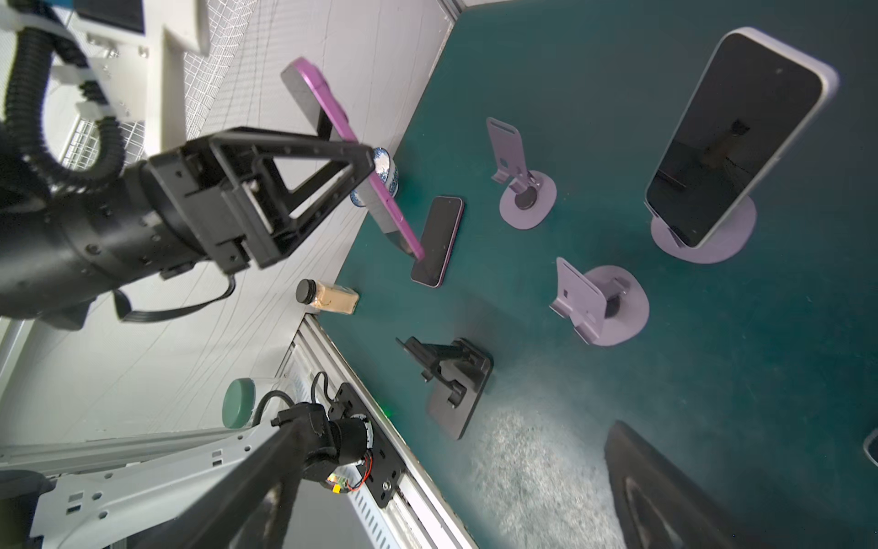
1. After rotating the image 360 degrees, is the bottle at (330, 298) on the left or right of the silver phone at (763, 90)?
Left.
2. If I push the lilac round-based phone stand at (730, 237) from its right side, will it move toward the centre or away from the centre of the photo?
Toward the centre.
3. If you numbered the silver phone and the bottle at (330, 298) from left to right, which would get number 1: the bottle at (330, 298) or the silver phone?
The bottle.
